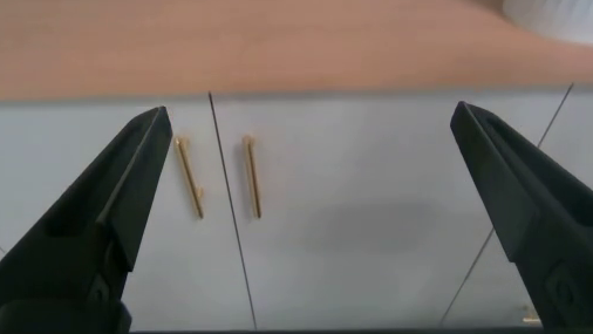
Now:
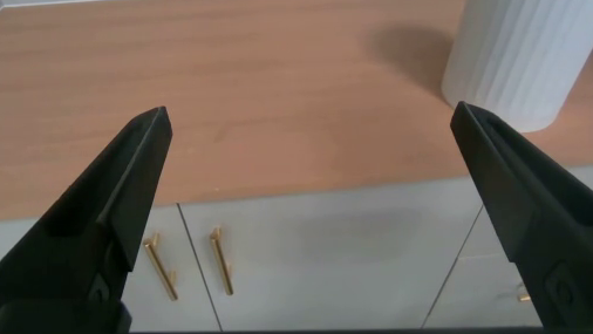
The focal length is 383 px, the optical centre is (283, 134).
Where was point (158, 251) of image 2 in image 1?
[188, 154]
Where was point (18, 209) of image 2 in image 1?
[48, 86]
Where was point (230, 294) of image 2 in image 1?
[257, 218]
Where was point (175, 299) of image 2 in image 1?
[199, 217]
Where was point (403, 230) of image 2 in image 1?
[450, 158]
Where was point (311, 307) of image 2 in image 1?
[340, 252]
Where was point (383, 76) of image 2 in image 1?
out of view
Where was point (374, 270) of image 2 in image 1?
[413, 210]
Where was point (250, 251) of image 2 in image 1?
[282, 167]
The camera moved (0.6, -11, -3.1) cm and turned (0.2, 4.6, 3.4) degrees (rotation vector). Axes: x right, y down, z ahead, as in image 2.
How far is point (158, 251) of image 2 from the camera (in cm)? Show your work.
Same point in image 1: (188, 154)
Lens distortion: small
Without the rotation = (188, 154) rotated by (-0.2, -4.6, -3.4) degrees = (156, 162)
Disparity in y = 162 - 251 = -89 px
Pixels from centre = 162 - 134 = 28 px
Depth = (focal length * move down - pixels from centre * move ahead) / disparity = (383 * (-11) - 28 * (-3.1)) / (-89) = (-4213 - (-86.8)) / (-89) = -4126.2 / (-89) = 46.4 cm
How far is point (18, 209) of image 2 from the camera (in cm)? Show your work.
Same point in image 1: (48, 86)
Lens distortion: small
Without the rotation = (48, 86) rotated by (-0.2, -4.6, -3.4) degrees = (1, 100)
Disparity in y = 100 - 209 = -109 px
Pixels from centre = 100 - 134 = -34 px
Depth = (focal length * move down - pixels from centre * move ahead) / disparity = (383 * (-11) - (-34) * (-3.1)) / (-109) = (-4213 - 105.4) / (-109) = -4318.4 / (-109) = 39.6 cm
